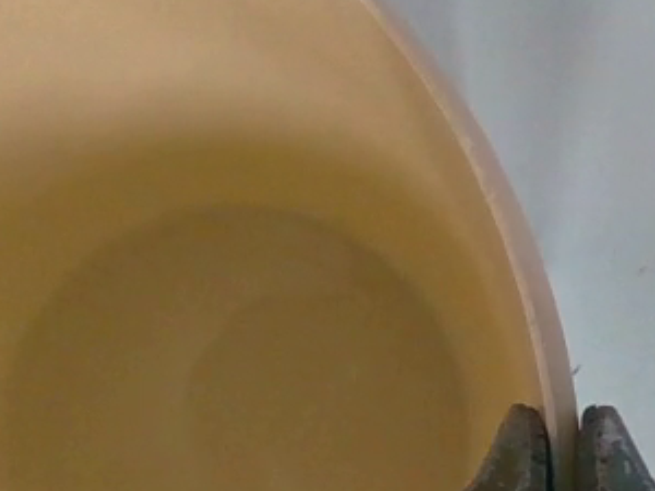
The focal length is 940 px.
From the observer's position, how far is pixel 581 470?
0.11 metres

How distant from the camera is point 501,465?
4.34 inches

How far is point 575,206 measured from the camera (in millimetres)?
366

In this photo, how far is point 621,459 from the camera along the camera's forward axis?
108 mm

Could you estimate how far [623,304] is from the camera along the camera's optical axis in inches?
13.97

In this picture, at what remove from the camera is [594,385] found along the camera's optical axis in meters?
0.35

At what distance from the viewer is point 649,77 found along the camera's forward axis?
36.3 cm

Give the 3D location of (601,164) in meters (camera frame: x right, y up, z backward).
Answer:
(0.108, 0.033, -0.364)

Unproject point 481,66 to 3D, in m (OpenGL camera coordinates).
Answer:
(0.063, 0.073, -0.385)

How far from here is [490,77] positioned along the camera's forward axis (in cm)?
38.3

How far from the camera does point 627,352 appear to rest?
0.35 metres
